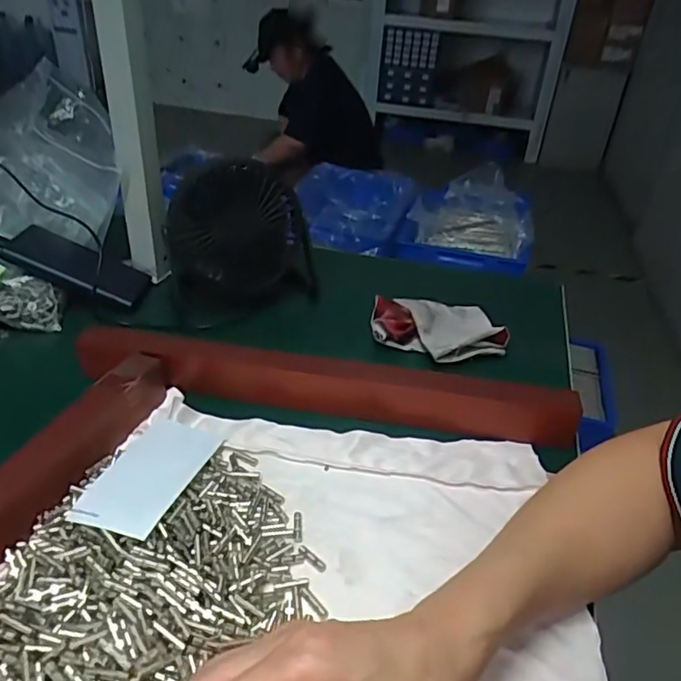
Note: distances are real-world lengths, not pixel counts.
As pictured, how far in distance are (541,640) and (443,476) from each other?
121mm

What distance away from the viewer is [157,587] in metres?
0.307

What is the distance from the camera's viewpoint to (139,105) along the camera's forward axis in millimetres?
506

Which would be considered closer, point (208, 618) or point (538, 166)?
point (208, 618)

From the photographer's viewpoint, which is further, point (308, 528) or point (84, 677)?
point (308, 528)

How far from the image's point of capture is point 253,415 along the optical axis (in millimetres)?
447

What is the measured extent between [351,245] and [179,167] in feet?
4.060

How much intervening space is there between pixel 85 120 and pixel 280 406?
0.395 m

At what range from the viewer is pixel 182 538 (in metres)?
0.340

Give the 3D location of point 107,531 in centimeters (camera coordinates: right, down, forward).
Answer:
(-13.8, 11.3, 33.6)

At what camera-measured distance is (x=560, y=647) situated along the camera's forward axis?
1.002ft

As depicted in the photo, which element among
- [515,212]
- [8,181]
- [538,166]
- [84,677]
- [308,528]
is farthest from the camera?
[538,166]

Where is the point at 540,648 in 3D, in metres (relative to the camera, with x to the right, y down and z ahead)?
(0.107, 0.165, 0.305)

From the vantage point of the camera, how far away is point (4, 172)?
1.836ft

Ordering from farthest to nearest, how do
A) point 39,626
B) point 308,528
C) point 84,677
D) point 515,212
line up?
1. point 515,212
2. point 308,528
3. point 39,626
4. point 84,677

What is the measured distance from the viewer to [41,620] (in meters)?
0.295

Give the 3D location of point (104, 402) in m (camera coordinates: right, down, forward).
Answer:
(-0.168, 0.044, 0.403)

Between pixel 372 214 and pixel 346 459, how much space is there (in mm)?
1385

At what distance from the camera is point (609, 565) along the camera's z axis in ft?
1.003

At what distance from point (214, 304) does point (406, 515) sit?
0.293 meters

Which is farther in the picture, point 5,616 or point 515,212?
point 515,212

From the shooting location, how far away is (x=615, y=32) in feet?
7.701

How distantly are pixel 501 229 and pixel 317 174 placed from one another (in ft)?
1.832
